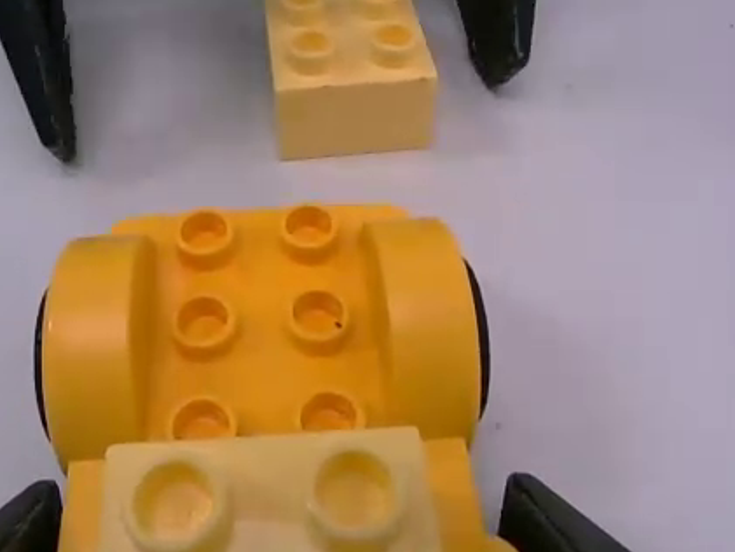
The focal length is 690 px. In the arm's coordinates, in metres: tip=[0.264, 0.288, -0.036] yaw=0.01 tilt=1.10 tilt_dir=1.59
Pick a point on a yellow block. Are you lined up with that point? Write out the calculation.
Yellow block: at (196, 324)
Spot straight below the gripper: (286, 521)
Gap right in the image ≈ -0.012 m
Gap up in the image ≈ 0.023 m
Image right, in the arm's axes = (cos(yaw), sin(yaw)) = (cos(0.01), sin(0.01)) = (1.000, 0.010)
Image up, in the arm's axes = (-sin(yaw), cos(yaw)) = (-0.010, 1.000)
Move = gap right × image right + gap up × image up = -0.012 × (1.000, 0.010) + 0.023 × (-0.010, 1.000) = (-0.012, 0.023) m
Goal = tip + move = (0.264, 0.288) + (-0.012, 0.023) = (0.252, 0.311) m
Distance to move = √((-0.012)² + 0.023²) = 0.026 m
Lined up (within 0.02 m)? 0.026 ≥ 0.02, so no
